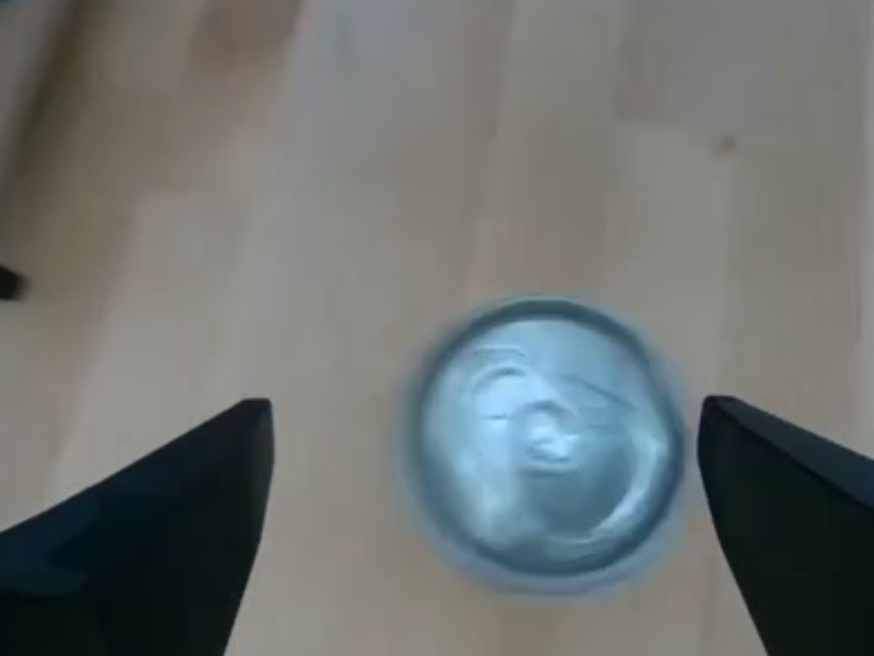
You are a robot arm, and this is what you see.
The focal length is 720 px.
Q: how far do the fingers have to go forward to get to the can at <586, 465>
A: 107 mm.
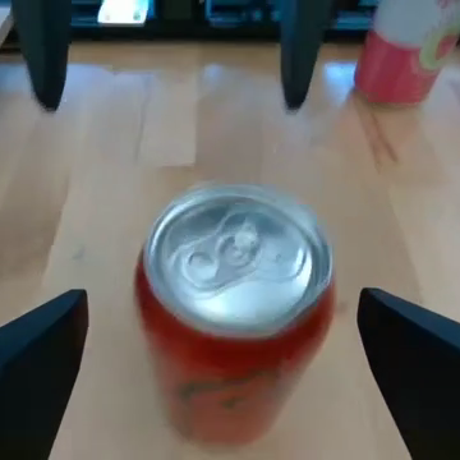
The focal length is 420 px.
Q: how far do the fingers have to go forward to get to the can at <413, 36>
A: 245 mm.
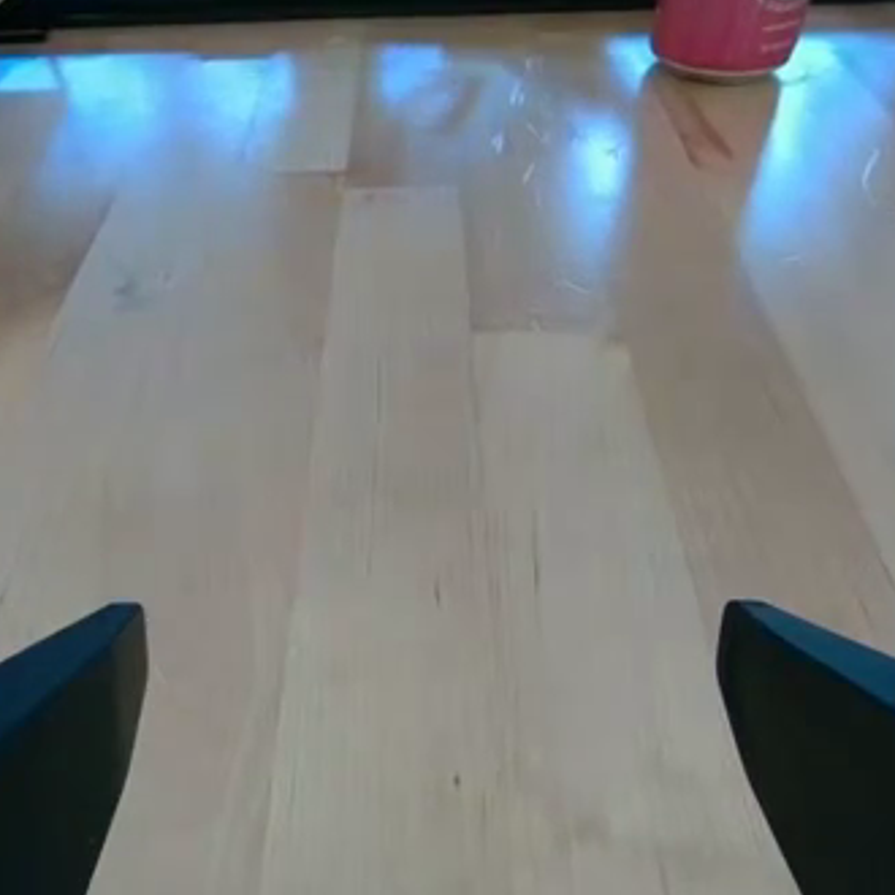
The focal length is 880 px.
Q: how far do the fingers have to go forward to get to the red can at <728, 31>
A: 333 mm.
